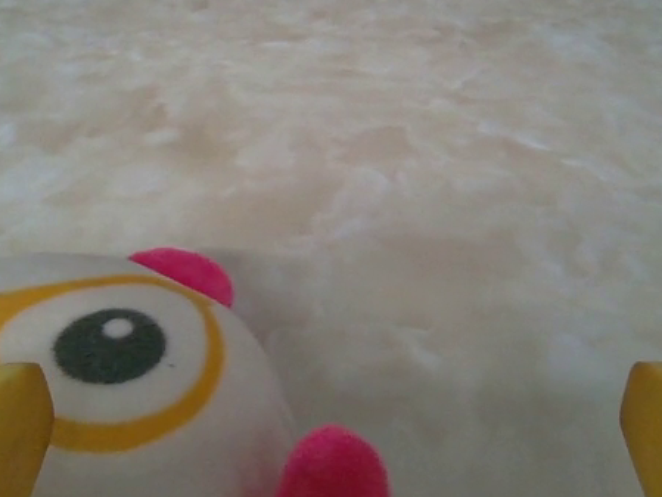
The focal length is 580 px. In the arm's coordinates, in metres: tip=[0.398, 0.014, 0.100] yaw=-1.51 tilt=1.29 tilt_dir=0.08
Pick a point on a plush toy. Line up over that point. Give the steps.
Plush toy: pixel (173, 429)
Where the gripper would land: (346, 478)
Gap right in the image ≈ -0.032 m
Gap up in the image ≈ 0.004 m
Image right, in the arm's axes = (cos(yaw), sin(yaw)) = (cos(-1.51), sin(-1.51)) = (0.061, -0.998)
Image up, in the arm's axes = (-sin(yaw), cos(yaw)) = (0.998, 0.061)
Move = gap right × image right + gap up × image up = -0.032 × (0.061, -0.998) + 0.004 × (0.998, 0.061) = (0.002, 0.032) m
Target = tip + move = (0.398, 0.014) + (0.002, 0.032) = (0.400, 0.046) m
Length of the move = √(0.002² + 0.032²) = 0.032 m
Lined up before moving (within 0.02 m)? 0.032 ≥ 0.02, so no
